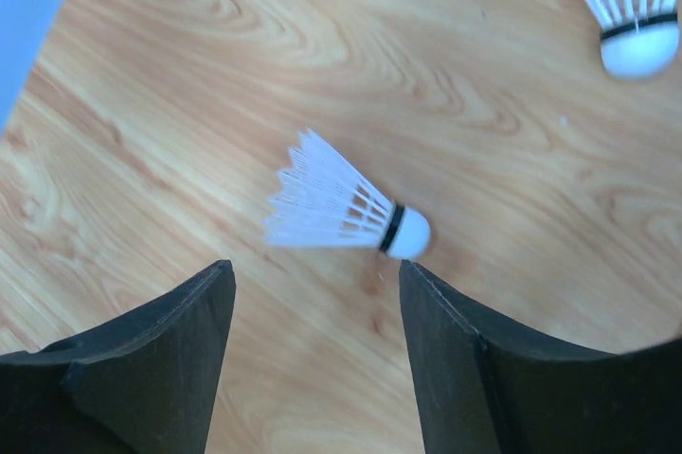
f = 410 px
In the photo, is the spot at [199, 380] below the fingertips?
yes
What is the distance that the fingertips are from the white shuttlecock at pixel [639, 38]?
17.2 cm
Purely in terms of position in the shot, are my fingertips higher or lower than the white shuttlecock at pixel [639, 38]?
lower
